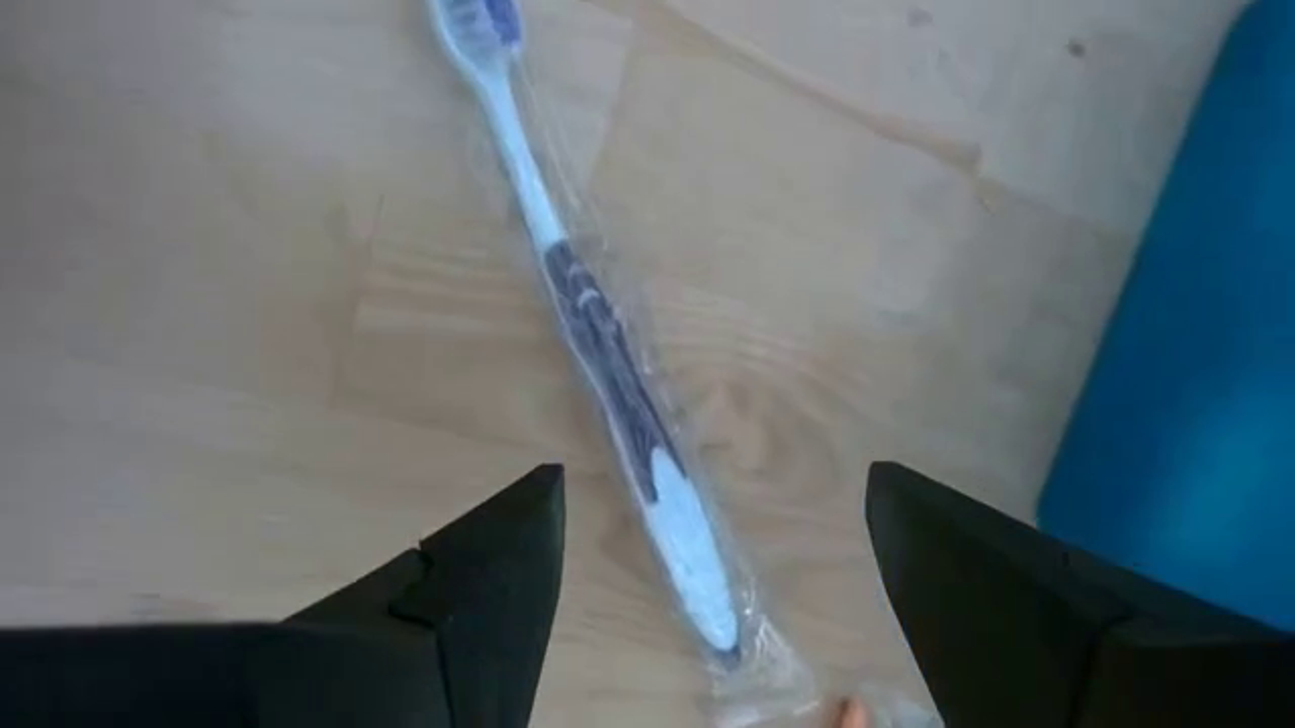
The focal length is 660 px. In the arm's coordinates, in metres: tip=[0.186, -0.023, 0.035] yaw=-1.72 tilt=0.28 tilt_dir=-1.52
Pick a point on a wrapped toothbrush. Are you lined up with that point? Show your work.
Wrapped toothbrush: pixel (597, 332)
Going straight down, the gripper lands at: (651, 408)
Offset right in the image ≈ -0.011 m
Offset up in the image ≈ 0.018 m
Image right, in the arm's axes = (cos(yaw), sin(yaw)) = (cos(-1.72), sin(-1.72)) = (-0.149, -0.989)
Image up, in the arm's axes = (-sin(yaw), cos(yaw)) = (0.989, -0.149)
Move = offset right · image right + offset up · image up = -0.011 · (-0.149, -0.989) + 0.018 · (0.989, -0.149) = (0.019, 0.008) m
Goal = tip + move = (0.186, -0.023) + (0.019, 0.008) = (0.205, -0.015) m
Length of the move = √(0.019² + 0.008²) = 0.021 m
Lined up (within 0.02 m)? 0.021 ≥ 0.02, so no
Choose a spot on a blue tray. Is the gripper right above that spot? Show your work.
Blue tray: pixel (1215, 304)
Going straight down, the gripper lands at: (651, 408)
Offset right in the image ≈ 0.141 m
Offset up in the image ≈ 0.019 m
Image right, in the arm's axes = (cos(yaw), sin(yaw)) = (cos(-1.72), sin(-1.72)) = (-0.149, -0.989)
Image up, in the arm's axes = (-sin(yaw), cos(yaw)) = (0.989, -0.149)
Move = offset right · image right + offset up · image up = 0.141 · (-0.149, -0.989) + 0.019 · (0.989, -0.149) = (-0.002, -0.142) m
Goal = tip + move = (0.186, -0.023) + (-0.002, -0.142) = (0.184, -0.165) m
Length of the move = √((-0.002)² + (-0.142)²) = 0.142 m
Lined up (within 0.02 m)? 0.142 ≥ 0.02, so no
